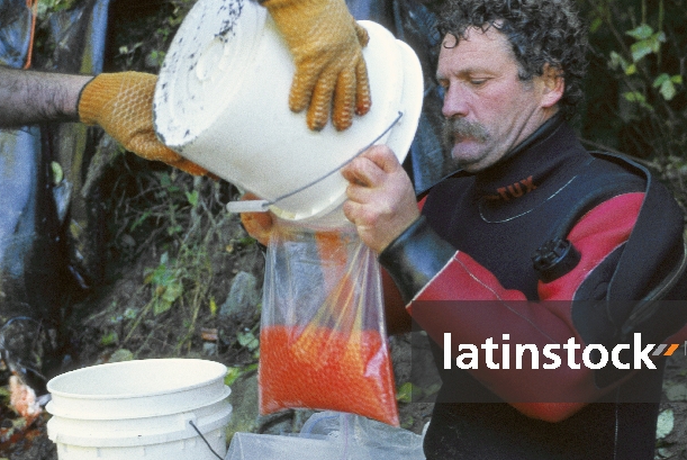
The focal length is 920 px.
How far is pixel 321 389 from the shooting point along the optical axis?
218cm

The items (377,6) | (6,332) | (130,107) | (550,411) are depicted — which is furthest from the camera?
(6,332)

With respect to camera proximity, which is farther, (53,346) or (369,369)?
(53,346)

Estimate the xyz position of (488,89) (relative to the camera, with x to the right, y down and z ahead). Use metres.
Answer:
(0.34, -0.33, 2.18)

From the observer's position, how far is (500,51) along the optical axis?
86.5 inches

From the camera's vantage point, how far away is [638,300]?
1.79 metres

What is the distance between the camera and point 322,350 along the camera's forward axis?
2176 mm

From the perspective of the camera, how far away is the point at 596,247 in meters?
1.84

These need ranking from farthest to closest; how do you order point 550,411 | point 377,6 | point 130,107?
point 377,6
point 130,107
point 550,411

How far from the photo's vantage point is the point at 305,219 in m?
2.07

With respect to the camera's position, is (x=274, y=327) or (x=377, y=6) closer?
(x=274, y=327)

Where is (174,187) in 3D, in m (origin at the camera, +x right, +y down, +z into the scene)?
(-0.88, -0.22, 4.81)

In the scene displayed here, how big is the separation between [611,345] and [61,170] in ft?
10.9

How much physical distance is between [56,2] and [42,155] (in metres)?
0.87

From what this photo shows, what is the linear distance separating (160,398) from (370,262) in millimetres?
661

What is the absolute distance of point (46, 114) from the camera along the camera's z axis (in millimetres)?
2413

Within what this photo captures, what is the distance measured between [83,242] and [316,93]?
9.96 ft

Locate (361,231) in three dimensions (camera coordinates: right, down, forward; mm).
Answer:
(37, 2, 1869)

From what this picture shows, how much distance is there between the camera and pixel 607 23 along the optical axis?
16.3 feet

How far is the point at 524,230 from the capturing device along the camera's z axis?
2055 millimetres

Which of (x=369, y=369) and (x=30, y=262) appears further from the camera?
(x=30, y=262)

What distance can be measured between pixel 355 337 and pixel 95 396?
0.70 meters

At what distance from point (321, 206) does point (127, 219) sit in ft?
10.0
